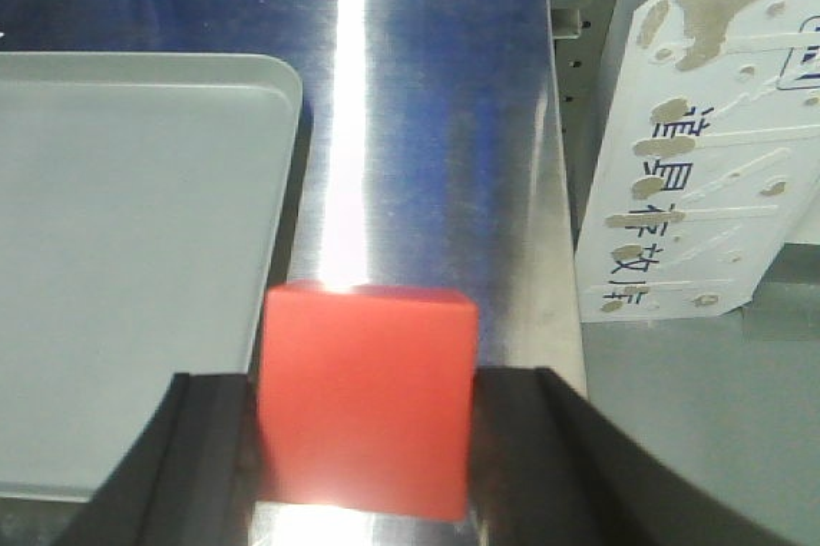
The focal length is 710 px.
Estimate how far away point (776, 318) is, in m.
1.113
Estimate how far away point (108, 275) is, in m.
0.336
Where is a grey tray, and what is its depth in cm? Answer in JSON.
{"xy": [92, 197], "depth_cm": 36.6}
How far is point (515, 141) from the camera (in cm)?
37.4
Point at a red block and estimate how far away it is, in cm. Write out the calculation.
Location: (366, 376)
Edge pixels: (258, 393), (470, 406)
Span in the image = sqrt((470 - 258)**2 + (406 - 393)**2) = 212 px
Physical span ~ 3.1 cm
Depth = focal length * physical span / span in the image = 710 * 3.1 / 212 = 10.4 cm
